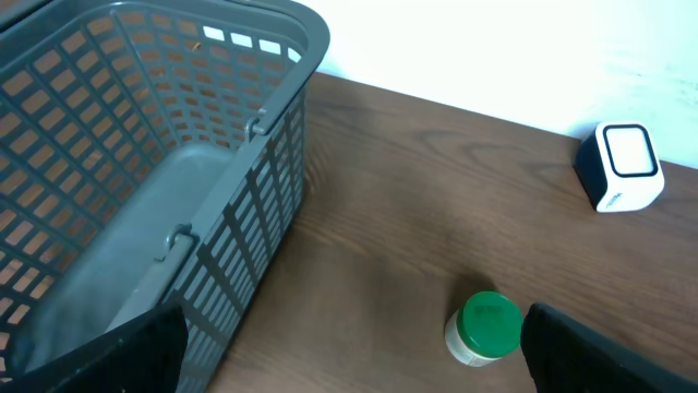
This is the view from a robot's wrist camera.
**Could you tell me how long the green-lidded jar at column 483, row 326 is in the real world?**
roughly 9.2 cm

